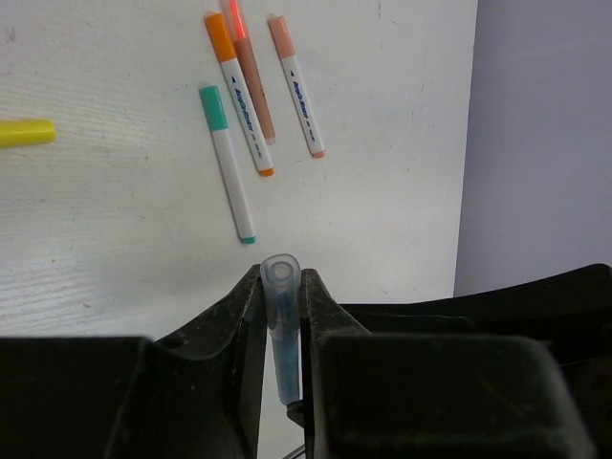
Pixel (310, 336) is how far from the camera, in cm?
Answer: Around 8.0 cm
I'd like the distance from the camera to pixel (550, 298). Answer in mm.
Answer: Around 147 mm
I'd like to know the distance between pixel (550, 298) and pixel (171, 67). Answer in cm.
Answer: Around 25.0 cm
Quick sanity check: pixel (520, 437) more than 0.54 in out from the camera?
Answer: Yes
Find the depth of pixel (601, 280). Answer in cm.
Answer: Around 14.0 cm
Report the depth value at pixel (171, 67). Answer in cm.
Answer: Around 24.8 cm
